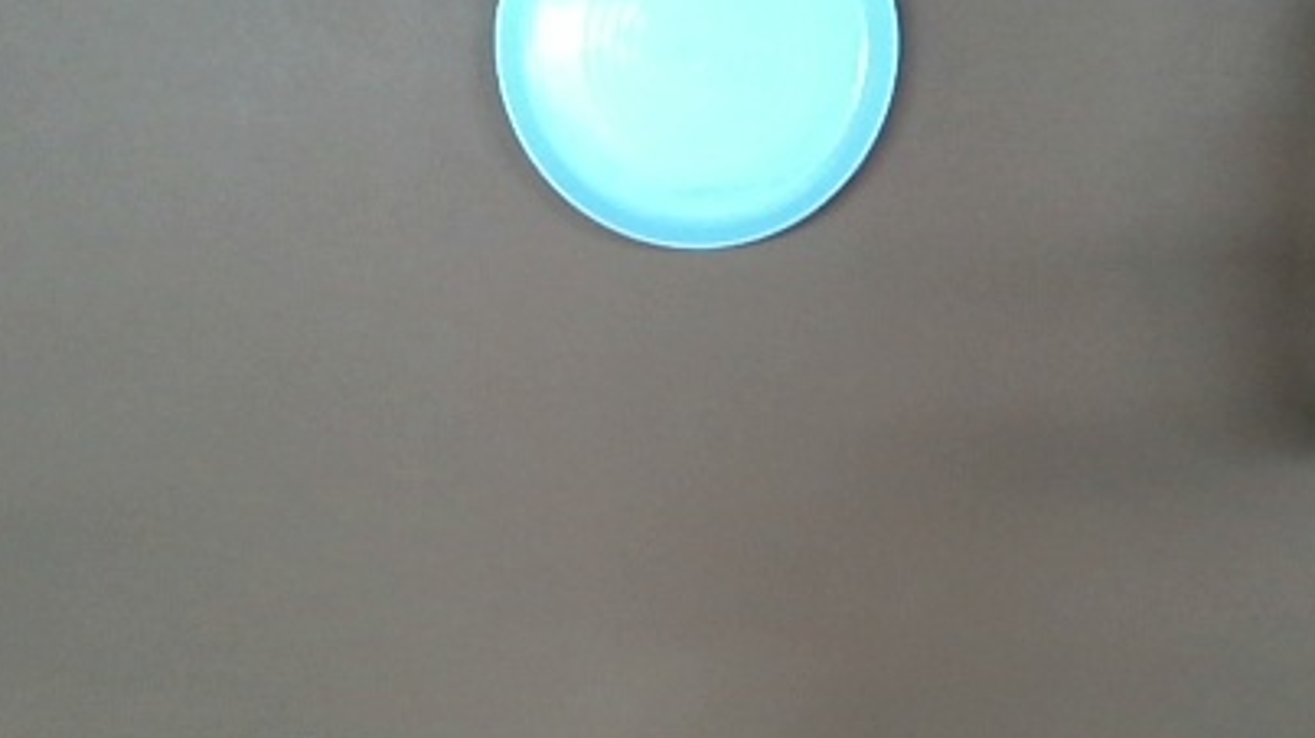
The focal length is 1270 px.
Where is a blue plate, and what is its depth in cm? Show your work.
Pixel: (699, 8)
Edges: (497, 42), (898, 42)
Size in pixels = 898 - 497 = 401 px
True size ≈ 18.5 cm
Depth = focal length × true size / size in pixels = 1270 × 18.5 / 401 = 58.6 cm
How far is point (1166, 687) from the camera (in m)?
0.655
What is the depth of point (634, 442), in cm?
63.3
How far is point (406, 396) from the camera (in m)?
0.630
